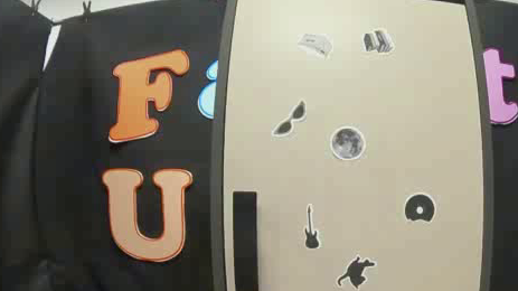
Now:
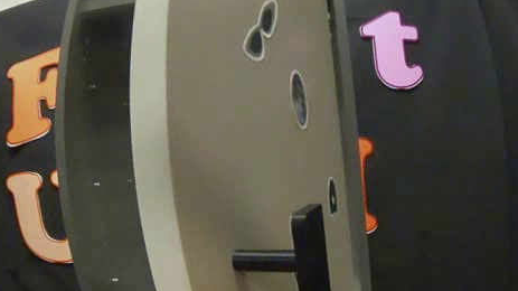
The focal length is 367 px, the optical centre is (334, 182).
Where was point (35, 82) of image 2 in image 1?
[143, 83]
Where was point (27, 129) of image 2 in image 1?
[132, 127]
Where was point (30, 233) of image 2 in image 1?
[120, 228]
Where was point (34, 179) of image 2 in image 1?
[133, 177]
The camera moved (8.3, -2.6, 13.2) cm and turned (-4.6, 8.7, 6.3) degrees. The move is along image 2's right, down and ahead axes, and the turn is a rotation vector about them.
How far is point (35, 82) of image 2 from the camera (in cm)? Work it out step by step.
In image 1: (143, 83)
Lens distortion: too large to triangulate
Depth by eye ≈ 73.3 cm
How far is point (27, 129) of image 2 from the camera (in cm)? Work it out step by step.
In image 1: (132, 127)
Lens distortion: too large to triangulate
Depth by eye ≈ 73.2 cm
